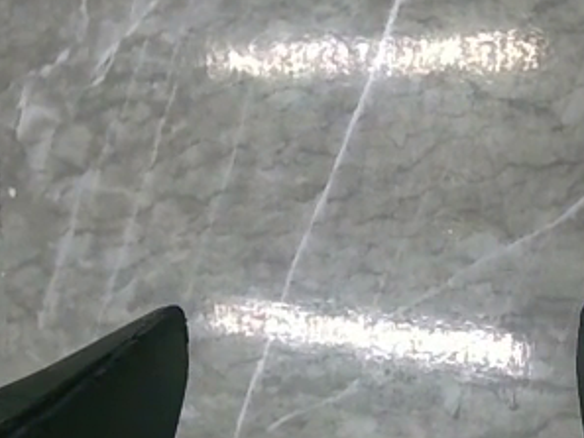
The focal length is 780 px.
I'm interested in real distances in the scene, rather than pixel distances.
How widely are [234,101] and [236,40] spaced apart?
0.072ft

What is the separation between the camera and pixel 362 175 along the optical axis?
26.9 centimetres

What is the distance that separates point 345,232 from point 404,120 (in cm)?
4.5

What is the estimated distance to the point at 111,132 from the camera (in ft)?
1.062

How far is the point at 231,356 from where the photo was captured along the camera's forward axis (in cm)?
30.6

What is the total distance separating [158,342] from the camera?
0.135m

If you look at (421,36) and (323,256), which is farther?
(323,256)

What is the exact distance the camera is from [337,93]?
10.67 inches

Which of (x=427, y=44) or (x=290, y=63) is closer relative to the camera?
(x=427, y=44)

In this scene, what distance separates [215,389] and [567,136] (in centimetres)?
16.8

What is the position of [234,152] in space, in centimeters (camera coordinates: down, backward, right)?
(-2.5, -29.4, -2.0)

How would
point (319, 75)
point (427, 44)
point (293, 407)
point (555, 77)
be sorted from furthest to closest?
1. point (293, 407)
2. point (319, 75)
3. point (427, 44)
4. point (555, 77)

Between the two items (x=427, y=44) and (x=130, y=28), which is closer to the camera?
(x=427, y=44)

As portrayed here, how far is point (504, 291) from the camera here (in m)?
0.247

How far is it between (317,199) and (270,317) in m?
0.050

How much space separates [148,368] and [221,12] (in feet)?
0.621

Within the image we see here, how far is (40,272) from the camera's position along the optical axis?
35.2cm

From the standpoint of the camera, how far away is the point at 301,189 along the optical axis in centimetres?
28.2

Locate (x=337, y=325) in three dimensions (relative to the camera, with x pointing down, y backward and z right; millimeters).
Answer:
(38, -281, 17)

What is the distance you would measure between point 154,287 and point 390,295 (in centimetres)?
10.3

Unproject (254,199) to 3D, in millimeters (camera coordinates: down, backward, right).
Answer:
(-7, -293, -13)

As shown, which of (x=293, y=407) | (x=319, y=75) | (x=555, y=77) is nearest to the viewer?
(x=555, y=77)

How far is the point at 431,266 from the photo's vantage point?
0.851ft
